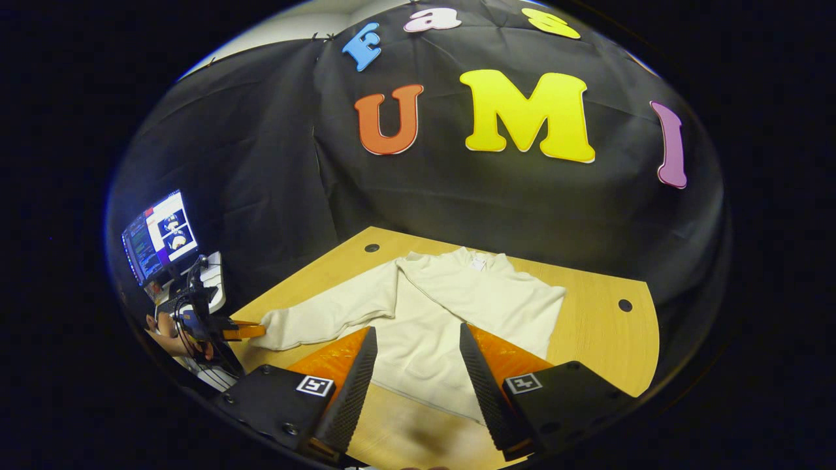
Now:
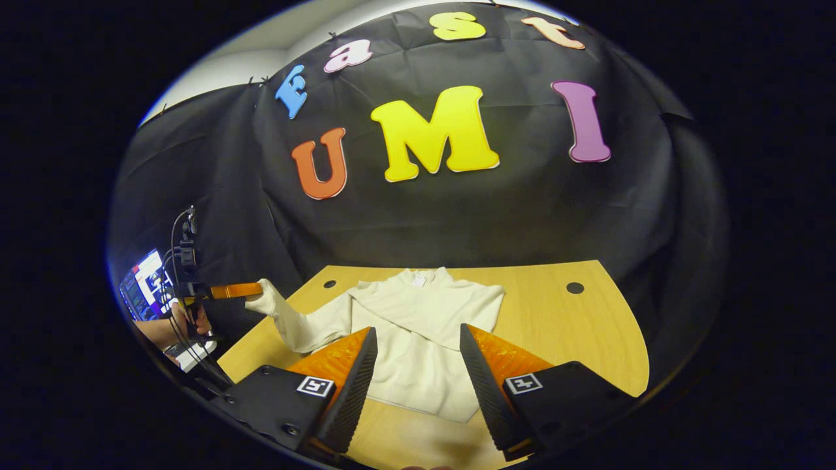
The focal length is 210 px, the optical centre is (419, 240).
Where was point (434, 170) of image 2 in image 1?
[524, 148]
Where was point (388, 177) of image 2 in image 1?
[468, 144]
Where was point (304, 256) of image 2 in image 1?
[345, 212]
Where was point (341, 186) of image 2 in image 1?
[408, 144]
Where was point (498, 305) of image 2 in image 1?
[558, 309]
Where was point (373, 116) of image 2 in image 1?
[463, 79]
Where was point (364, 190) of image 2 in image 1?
[434, 154]
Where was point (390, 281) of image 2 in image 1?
[444, 258]
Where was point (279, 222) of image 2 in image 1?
[326, 174]
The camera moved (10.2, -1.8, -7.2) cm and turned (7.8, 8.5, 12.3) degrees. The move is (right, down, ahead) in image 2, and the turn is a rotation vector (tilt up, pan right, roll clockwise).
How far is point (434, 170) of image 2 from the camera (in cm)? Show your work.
Match in image 1: (524, 148)
Lens distortion: too large to triangulate
Depth by eye ≈ 60.5 cm
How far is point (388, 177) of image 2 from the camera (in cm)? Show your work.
Match in image 1: (468, 144)
Lens distortion: too large to triangulate
Depth by eye ≈ 66.4 cm
